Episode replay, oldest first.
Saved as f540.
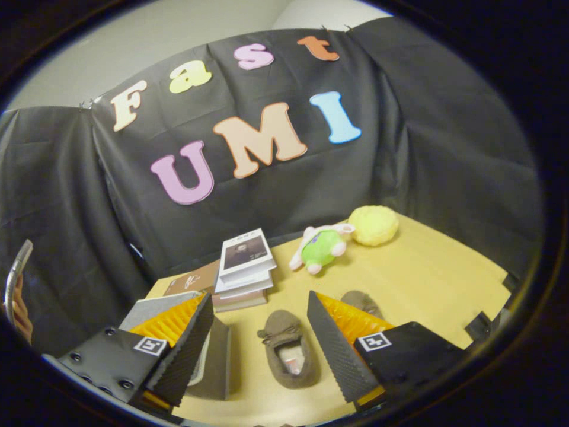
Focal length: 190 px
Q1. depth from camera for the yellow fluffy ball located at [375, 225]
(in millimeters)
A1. 576

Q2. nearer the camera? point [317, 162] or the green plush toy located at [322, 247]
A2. green plush toy located at [322, 247]

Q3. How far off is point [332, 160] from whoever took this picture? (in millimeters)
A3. 875

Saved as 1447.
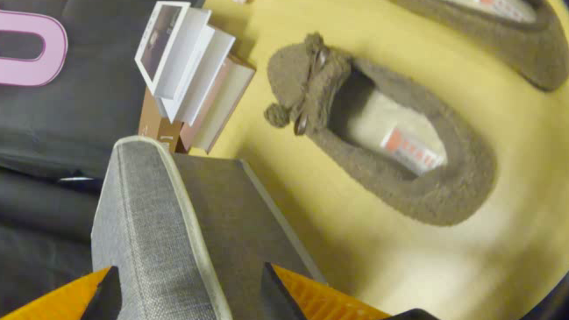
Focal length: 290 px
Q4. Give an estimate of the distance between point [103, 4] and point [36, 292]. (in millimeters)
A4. 1003

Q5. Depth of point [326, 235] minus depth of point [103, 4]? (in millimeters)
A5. -302

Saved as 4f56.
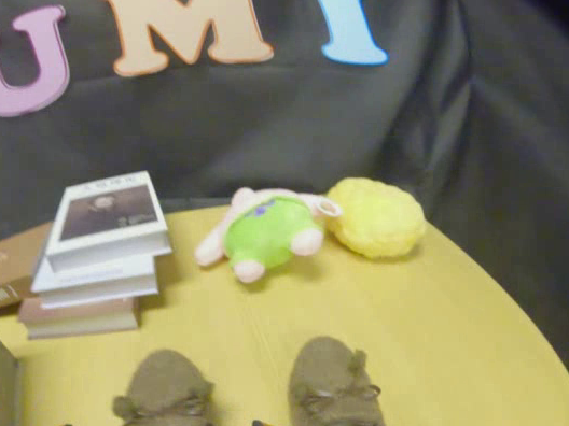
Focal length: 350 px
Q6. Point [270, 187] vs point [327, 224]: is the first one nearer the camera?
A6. no

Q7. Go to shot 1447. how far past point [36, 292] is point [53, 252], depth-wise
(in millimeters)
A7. 135

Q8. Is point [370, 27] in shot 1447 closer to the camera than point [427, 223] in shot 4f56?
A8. yes

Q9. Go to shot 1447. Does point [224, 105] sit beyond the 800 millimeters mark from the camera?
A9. no

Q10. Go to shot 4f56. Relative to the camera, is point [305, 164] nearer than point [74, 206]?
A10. no

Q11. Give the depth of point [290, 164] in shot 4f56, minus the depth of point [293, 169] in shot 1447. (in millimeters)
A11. 542

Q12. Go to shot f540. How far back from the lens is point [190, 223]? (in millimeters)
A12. 959

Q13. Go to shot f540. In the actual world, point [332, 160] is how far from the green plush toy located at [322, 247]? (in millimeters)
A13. 527

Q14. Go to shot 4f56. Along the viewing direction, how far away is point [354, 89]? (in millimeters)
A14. 827

